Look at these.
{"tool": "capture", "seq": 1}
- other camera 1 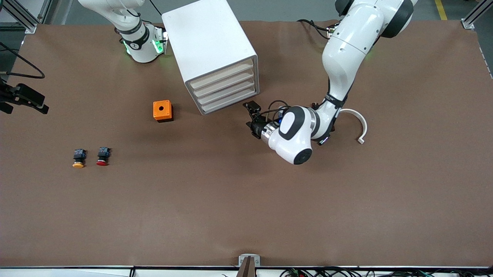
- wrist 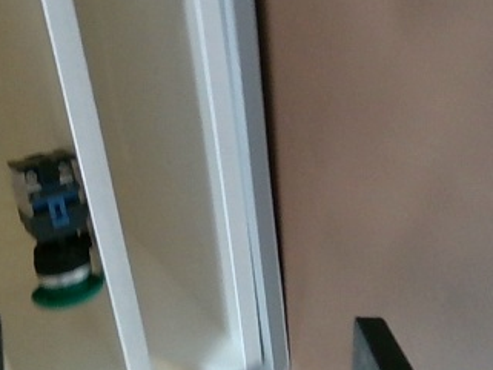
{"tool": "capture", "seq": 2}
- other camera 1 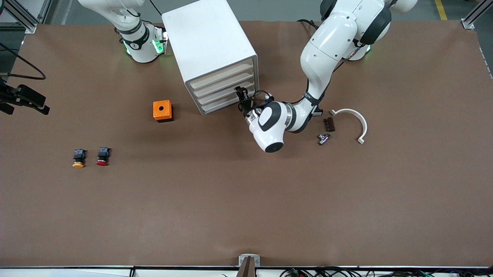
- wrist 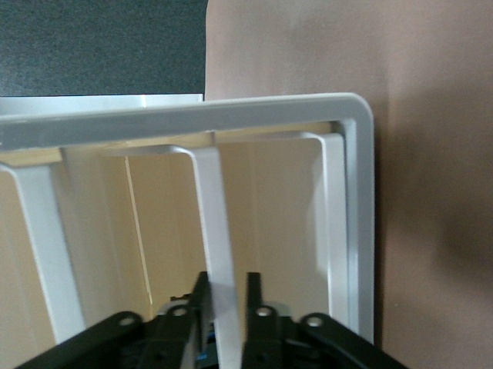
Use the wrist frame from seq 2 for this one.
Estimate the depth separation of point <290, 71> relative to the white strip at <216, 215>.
0.112 m
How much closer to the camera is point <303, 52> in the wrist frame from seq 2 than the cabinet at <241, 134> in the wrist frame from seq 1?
0.066 m
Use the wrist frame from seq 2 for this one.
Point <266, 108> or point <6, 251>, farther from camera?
Point <6, 251>
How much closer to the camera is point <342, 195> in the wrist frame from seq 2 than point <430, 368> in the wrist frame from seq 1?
0.098 m
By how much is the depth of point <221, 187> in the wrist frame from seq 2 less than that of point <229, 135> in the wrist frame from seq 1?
0.153 m
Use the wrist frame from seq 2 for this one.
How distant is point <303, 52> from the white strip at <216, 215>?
0.156 m
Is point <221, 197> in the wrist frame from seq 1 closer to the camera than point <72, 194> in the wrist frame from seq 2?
Nope
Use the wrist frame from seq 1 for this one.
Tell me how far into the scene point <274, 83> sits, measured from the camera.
0.286 m
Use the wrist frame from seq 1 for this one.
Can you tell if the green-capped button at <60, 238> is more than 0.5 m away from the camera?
Nope
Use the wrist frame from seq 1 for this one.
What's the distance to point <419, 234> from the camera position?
0.236 m
